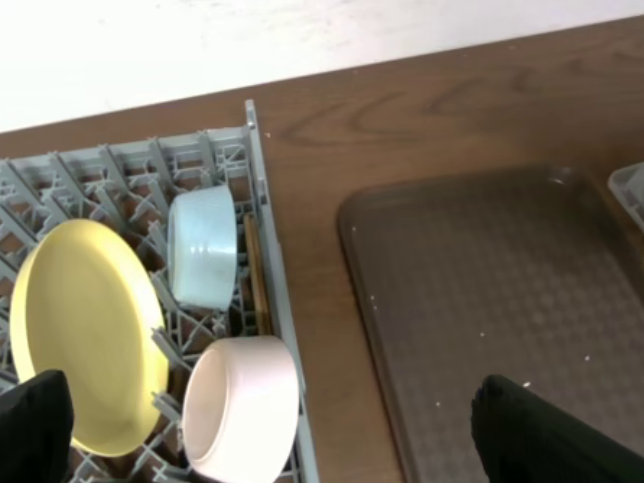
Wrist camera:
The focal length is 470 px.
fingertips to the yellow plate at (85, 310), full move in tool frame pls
Left by 0.156 metres, down by 0.158 metres and forward by 0.249 metres
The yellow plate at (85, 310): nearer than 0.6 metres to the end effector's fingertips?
Yes
